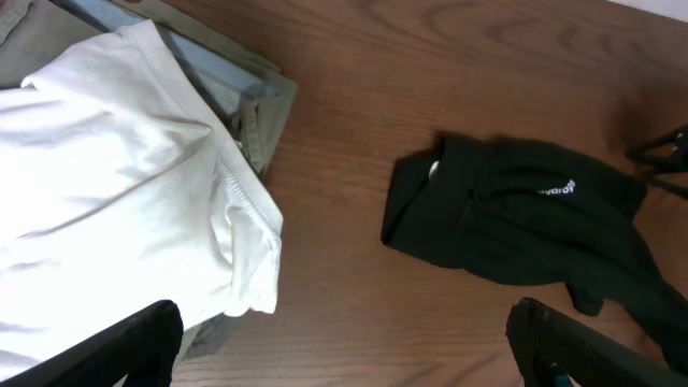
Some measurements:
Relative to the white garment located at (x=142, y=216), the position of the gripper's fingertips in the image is lower.
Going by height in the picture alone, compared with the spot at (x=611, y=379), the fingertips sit higher.
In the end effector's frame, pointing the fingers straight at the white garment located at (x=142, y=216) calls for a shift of 0.131 m left and 0.039 m down.
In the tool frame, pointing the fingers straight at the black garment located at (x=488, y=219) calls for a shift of 0.178 m right and 0.150 m down.
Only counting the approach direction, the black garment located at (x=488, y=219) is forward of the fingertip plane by 0.308 m.
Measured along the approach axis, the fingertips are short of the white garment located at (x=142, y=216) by 0.124 m.
